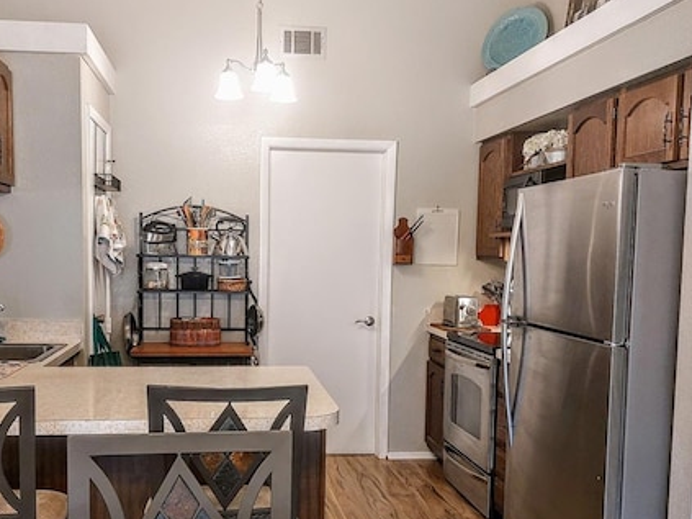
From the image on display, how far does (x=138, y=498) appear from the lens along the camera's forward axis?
1.67m

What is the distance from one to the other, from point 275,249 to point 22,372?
1.92 m

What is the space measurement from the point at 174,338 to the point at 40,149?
1.40m

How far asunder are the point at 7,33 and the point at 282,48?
1673 mm

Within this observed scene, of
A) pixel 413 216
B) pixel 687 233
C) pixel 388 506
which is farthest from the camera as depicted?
pixel 413 216

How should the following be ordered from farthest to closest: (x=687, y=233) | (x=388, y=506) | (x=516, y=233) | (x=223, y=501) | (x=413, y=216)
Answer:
1. (x=413, y=216)
2. (x=388, y=506)
3. (x=516, y=233)
4. (x=687, y=233)
5. (x=223, y=501)

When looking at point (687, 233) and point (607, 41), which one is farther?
point (607, 41)

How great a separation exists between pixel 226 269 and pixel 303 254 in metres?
0.55

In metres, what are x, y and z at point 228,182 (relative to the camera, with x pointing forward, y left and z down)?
(3.55, 0.80, -0.52)

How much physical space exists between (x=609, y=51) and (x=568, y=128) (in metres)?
0.43

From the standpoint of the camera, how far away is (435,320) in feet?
12.8

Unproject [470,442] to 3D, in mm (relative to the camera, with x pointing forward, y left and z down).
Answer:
(3246, -695, 1049)

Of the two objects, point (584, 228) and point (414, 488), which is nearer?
point (584, 228)

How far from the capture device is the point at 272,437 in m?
1.23

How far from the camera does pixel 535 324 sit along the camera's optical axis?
93.8 inches

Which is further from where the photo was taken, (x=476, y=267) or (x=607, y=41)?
(x=476, y=267)

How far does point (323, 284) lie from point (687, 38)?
2.39 meters

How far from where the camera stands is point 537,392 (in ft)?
7.78

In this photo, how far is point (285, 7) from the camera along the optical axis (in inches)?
139

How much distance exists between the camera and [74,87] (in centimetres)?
264

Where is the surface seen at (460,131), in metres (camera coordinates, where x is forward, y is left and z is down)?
(3.88, -0.78, -0.89)

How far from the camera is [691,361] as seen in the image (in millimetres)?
1925

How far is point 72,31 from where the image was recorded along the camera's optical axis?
259 cm
